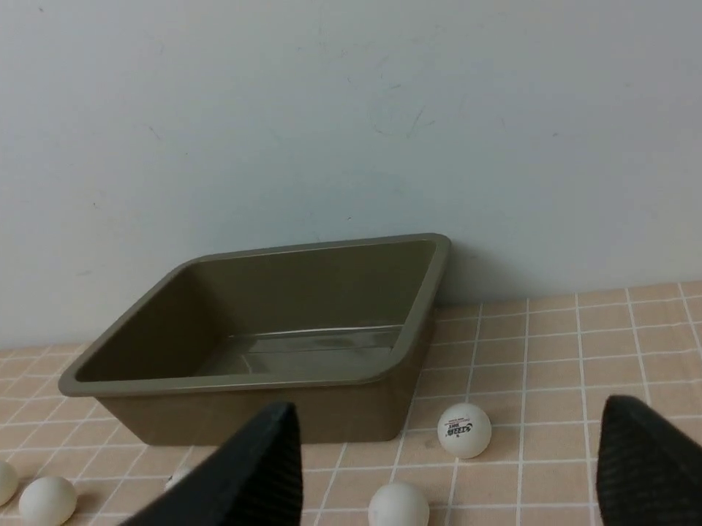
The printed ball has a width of 1.6 inches.
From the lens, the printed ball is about 18.9 inches away.
